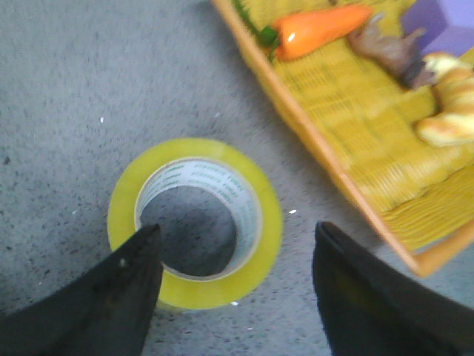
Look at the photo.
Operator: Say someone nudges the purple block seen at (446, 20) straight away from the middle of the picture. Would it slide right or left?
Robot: right
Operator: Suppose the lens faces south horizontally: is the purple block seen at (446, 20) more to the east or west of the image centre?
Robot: west
